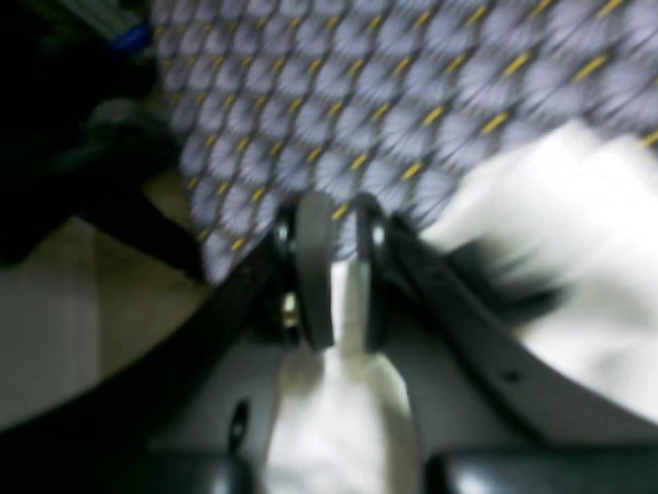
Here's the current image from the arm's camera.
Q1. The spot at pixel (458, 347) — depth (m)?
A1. The depth is 0.062 m.

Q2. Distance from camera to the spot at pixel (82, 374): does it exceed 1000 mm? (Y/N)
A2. Y

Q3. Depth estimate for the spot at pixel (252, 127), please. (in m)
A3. Roughly 0.218 m from the viewpoint.

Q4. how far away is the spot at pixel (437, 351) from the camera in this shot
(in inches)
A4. The spot at pixel (437, 351) sits about 2.7 in away.

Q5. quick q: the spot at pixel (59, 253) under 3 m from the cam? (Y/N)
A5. Y

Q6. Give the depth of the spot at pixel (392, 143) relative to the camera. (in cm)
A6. The depth is 17.4 cm.

